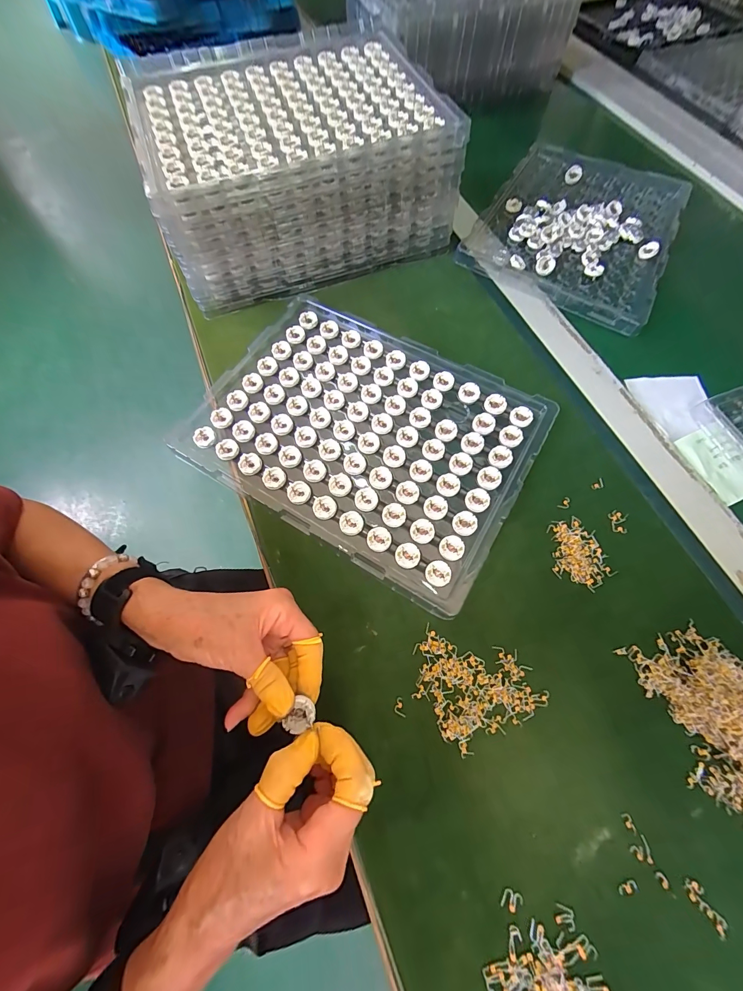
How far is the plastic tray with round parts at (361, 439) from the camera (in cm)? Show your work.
Endpoints: (220, 376), (504, 522)
Real size ~ 34.2 cm
Size in pixels = sqrt((504 - 220)**2 + (522 - 376)**2) = 319 px
Focal length ~ 360 px
Depth = focal length * real size / size in pixels = 360 * 34.2 / 319 = 38.6 cm
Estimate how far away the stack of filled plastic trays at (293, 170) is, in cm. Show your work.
Endpoints: (146, 195), (469, 119)
Real size ~ 43.2 cm
Size in pixels = sqrt((469 - 146)**2 + (195 - 119)**2) = 332 px
Depth = focal length * real size / size in pixels = 360 * 43.2 / 332 = 46.8 cm
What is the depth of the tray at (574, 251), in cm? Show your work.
Endpoints: (484, 210), (665, 270)
Real size ~ 27.9 cm
Size in pixels = sqrt((665 - 484)**2 + (270 - 210)**2) = 191 px
Depth = focal length * real size / size in pixels = 360 * 27.9 / 191 = 52.6 cm
